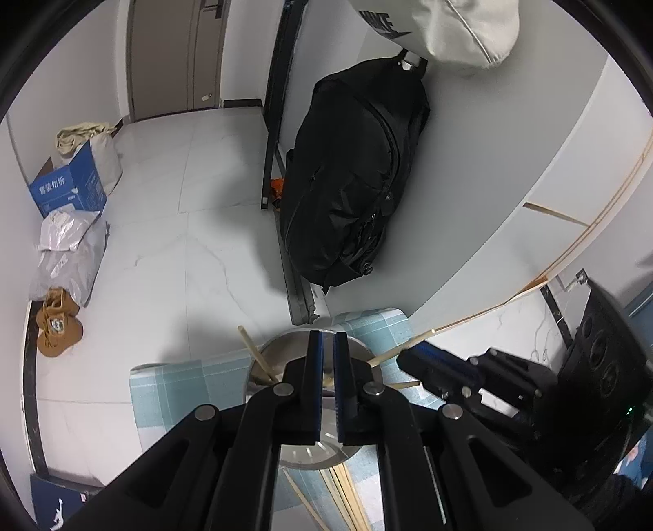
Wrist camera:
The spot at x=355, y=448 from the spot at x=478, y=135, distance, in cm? roughly 38.4 cm
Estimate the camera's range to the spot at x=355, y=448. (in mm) roughly 185 mm
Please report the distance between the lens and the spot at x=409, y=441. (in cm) roughly 5.2 cm
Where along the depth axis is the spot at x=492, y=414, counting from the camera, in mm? roughly 99 mm
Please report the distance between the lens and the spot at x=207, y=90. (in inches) roughly 59.1 in
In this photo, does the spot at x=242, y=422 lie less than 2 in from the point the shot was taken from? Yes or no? no
